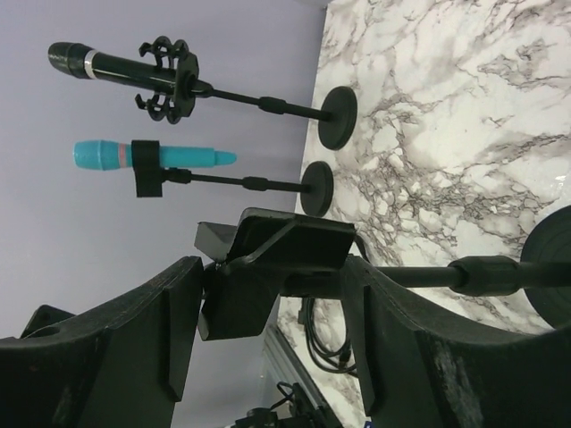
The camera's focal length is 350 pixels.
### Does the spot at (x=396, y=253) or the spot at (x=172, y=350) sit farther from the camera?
spot at (x=396, y=253)

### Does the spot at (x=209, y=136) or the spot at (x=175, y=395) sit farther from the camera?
spot at (x=209, y=136)

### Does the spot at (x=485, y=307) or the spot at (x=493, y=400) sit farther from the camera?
spot at (x=485, y=307)

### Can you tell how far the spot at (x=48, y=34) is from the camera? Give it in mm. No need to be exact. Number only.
593

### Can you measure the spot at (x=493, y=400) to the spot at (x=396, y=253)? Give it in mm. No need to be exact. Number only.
441

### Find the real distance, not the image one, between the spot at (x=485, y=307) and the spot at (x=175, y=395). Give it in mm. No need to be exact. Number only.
337

